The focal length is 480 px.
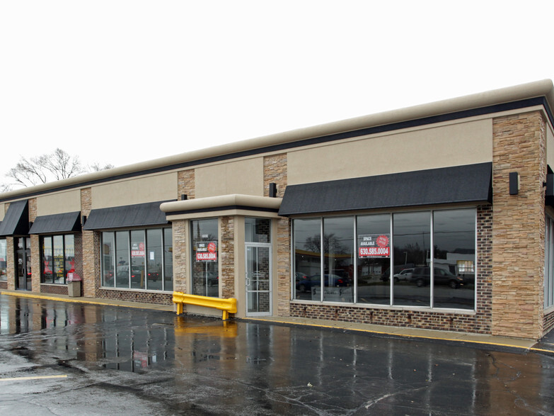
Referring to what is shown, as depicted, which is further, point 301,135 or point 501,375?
point 301,135

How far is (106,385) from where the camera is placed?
7.46m

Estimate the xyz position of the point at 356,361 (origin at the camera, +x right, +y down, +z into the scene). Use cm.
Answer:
(152, 293, 913)

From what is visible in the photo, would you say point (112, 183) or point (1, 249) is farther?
point (1, 249)

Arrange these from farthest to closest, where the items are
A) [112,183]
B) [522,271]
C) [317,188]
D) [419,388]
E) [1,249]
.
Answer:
[1,249], [112,183], [317,188], [522,271], [419,388]

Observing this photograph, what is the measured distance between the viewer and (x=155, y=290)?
62.4 feet

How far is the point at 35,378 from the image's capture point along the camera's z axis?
7918mm

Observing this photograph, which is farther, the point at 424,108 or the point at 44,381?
the point at 424,108

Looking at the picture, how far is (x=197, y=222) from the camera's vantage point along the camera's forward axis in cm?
1601

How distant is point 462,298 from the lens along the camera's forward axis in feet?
38.6

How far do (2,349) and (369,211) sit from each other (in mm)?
9515

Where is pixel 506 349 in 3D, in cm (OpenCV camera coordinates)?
(481, 297, 997)

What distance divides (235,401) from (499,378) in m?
4.41

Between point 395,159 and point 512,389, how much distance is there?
23.2ft

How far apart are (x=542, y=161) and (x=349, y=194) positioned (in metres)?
4.86

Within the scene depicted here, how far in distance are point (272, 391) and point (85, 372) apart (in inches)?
136

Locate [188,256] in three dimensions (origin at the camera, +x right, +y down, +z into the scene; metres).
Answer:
(-2.99, 1.63, 16.15)

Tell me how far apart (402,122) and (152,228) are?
446 inches

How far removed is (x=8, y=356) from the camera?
9.65m

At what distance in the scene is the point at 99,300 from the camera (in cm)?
2124

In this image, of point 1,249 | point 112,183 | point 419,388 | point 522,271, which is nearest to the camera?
point 419,388

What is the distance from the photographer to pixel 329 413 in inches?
243

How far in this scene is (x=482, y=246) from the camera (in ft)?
37.9
